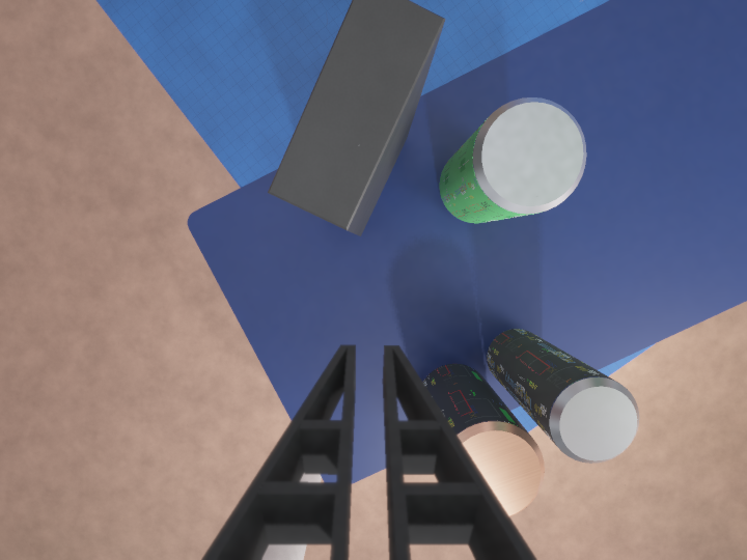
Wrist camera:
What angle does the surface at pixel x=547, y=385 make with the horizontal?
90°
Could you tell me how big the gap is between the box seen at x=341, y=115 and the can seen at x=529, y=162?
4.0cm
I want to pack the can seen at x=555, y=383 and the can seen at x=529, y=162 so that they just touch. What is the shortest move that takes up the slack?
10.0cm
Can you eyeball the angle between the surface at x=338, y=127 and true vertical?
90°
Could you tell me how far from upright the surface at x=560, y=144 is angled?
90°
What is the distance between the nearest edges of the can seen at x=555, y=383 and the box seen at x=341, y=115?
15.2cm
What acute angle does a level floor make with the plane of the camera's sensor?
6°
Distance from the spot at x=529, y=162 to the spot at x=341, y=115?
11.9cm
